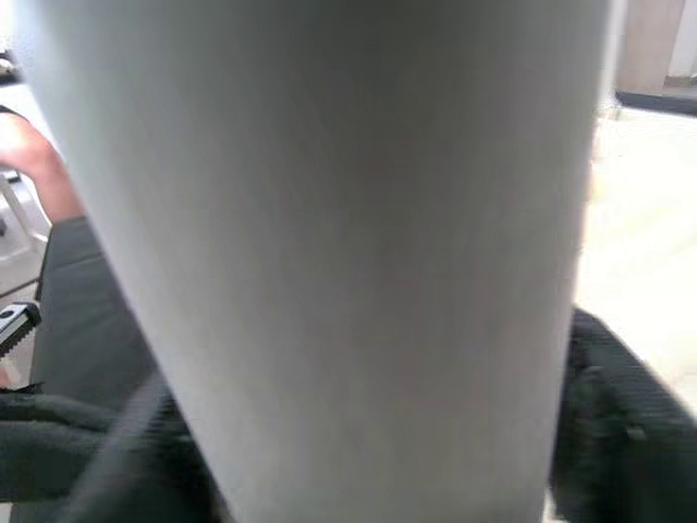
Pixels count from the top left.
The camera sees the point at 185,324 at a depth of 5.2 cm.
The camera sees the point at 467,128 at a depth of 4.0 cm.
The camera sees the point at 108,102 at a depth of 4.2 cm.
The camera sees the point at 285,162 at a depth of 4.1 cm.
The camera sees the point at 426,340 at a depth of 4.9 cm.
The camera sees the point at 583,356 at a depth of 6.3 cm.
